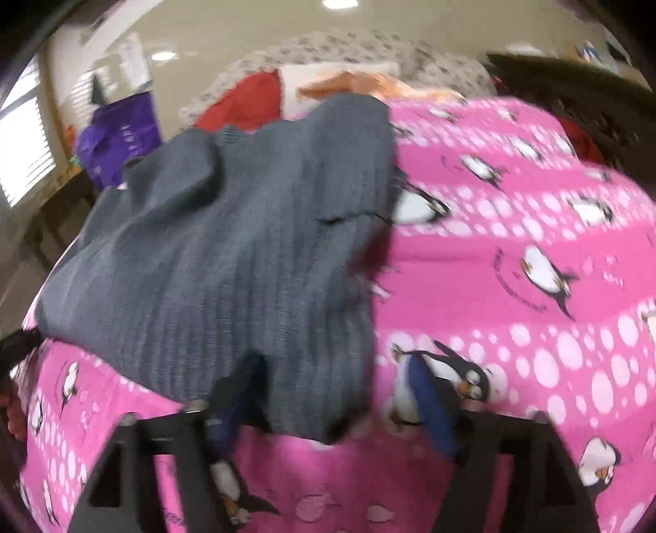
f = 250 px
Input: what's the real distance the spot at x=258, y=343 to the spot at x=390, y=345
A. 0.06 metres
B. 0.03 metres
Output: A
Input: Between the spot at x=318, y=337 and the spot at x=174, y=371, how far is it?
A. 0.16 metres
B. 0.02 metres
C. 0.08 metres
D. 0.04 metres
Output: C
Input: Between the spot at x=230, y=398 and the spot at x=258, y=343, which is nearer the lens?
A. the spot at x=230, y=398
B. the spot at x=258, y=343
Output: A
